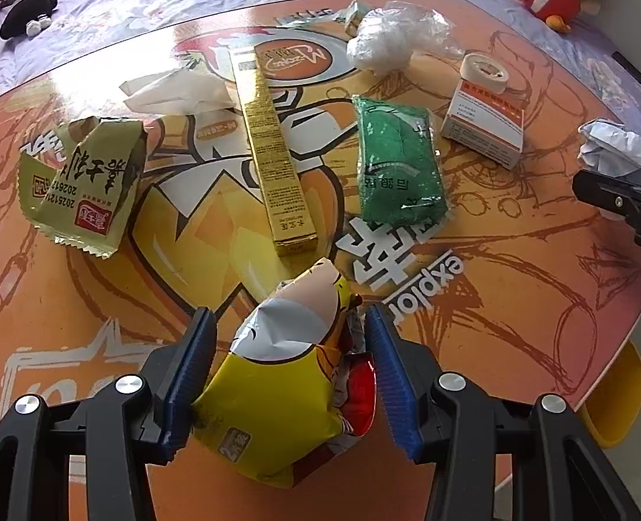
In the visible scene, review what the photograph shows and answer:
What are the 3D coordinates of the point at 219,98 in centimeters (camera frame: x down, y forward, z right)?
(-9.1, 18.1, -5.6)

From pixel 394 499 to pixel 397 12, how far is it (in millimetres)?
265

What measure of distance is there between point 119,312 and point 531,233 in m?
0.202

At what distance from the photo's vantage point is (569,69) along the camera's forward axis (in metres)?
0.738

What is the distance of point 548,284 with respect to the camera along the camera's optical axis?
0.155 meters

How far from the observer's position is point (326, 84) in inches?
8.24

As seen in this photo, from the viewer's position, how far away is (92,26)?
2.235ft

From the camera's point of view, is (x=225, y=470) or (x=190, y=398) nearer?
(x=190, y=398)

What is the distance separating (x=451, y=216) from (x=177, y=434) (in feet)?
0.492

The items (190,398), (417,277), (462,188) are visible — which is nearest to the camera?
(190,398)

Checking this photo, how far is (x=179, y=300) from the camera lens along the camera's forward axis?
0.448ft

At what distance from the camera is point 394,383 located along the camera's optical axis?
0.287 ft

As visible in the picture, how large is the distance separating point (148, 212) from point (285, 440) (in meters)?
0.122

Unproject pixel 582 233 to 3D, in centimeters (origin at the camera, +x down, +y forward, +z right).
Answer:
(-1.1, 17.2, 15.6)

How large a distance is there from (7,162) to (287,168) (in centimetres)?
19.0

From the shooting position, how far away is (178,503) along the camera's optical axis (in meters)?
0.100

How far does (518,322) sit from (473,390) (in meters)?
0.088

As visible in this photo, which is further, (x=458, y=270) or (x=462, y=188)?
(x=462, y=188)

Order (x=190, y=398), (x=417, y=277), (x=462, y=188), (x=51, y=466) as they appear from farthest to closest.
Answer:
(x=462, y=188) > (x=417, y=277) > (x=190, y=398) > (x=51, y=466)

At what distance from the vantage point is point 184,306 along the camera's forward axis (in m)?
0.136

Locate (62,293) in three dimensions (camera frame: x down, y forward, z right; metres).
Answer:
(0.018, 0.130, -0.114)

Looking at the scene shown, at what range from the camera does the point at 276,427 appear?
0.273ft
